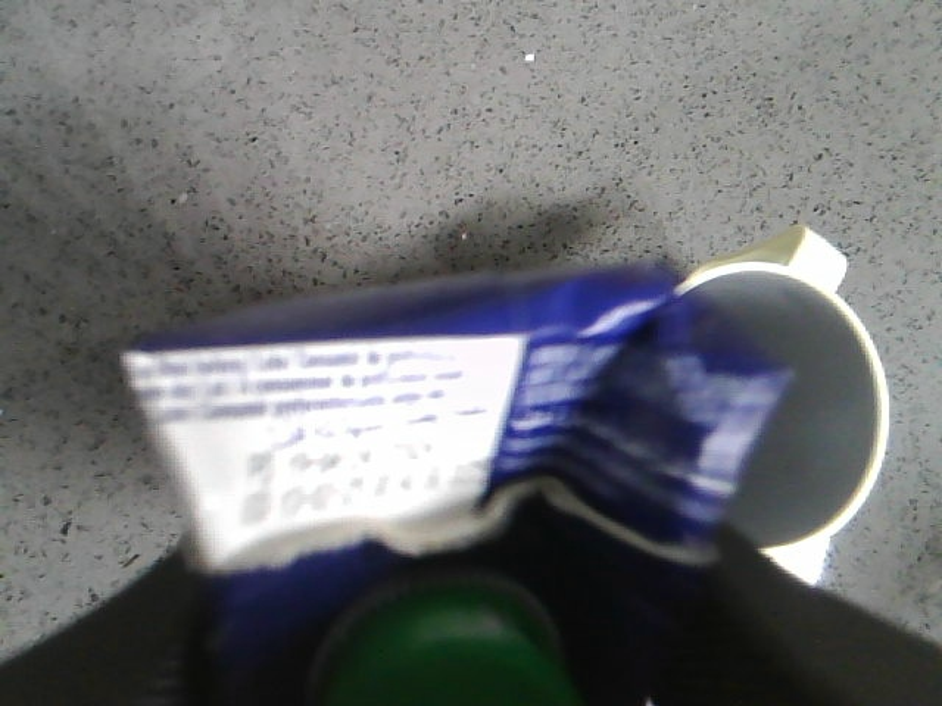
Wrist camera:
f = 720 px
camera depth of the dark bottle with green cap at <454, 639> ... 77 millimetres
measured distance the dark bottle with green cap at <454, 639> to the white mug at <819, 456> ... 183 millimetres
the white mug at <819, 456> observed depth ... 224 millimetres
